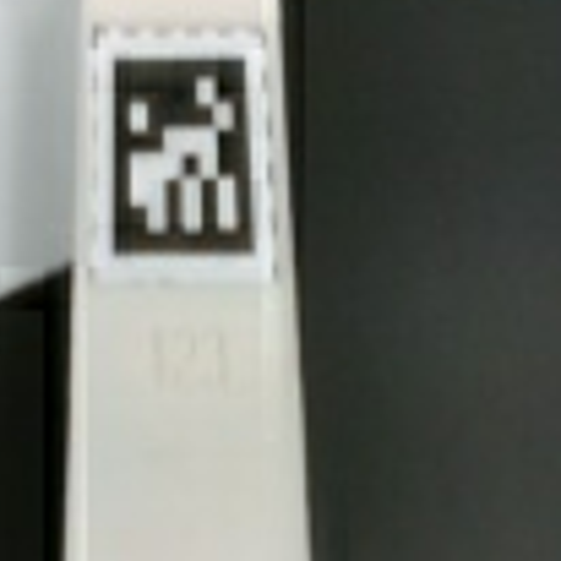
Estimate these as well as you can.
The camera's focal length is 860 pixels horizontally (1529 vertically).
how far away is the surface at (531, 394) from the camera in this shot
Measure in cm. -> about 15 centimeters
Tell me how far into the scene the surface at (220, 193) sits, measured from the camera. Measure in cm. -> about 12 centimeters
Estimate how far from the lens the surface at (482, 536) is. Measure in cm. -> about 14 centimeters
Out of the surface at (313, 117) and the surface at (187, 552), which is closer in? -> the surface at (187, 552)
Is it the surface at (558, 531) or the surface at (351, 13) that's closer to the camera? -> the surface at (558, 531)
